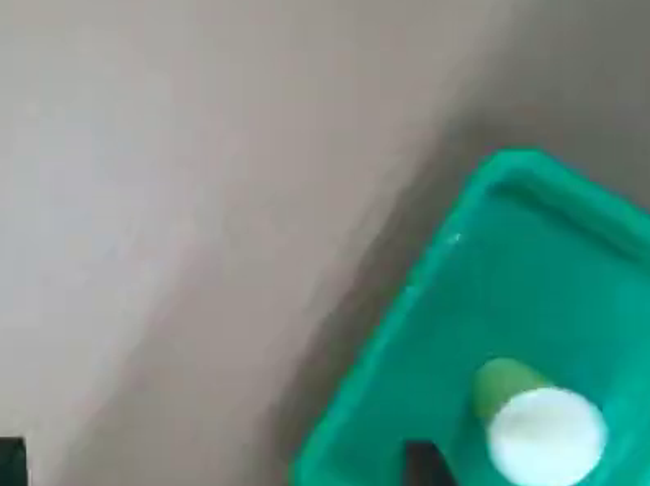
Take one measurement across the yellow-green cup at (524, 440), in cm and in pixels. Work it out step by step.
True size ≈ 6.8 cm
Edges: (504, 478), (555, 385)
Size in the image = √((555 − 504)² + (478 − 385)²) = 106 px
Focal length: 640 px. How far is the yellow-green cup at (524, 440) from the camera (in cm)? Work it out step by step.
Depth = focal length × true size ÷ size in the image = 640 × 6.8 ÷ 106 = 41.1 cm
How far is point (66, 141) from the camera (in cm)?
47.4
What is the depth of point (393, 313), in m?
0.460
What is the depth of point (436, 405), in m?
0.482
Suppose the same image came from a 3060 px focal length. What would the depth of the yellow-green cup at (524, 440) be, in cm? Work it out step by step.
Depth = focal length × true size ÷ size in the image = 3060 × 6.8 ÷ 106 = 196.3 cm
